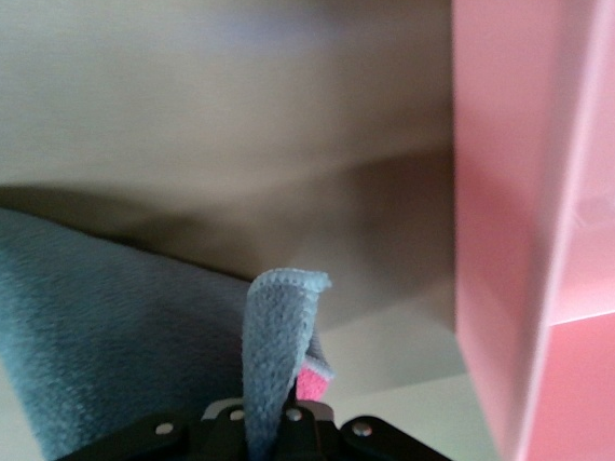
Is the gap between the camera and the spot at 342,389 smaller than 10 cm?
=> No.
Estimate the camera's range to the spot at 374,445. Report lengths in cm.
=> I'd say 10.3 cm.
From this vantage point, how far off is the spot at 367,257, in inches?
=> Depth: 9.7 in.
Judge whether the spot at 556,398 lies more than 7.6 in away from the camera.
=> Yes.
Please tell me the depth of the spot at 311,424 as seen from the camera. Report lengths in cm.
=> Roughly 11.4 cm from the viewpoint.
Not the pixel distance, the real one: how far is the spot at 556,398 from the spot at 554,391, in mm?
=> Just about 5 mm.
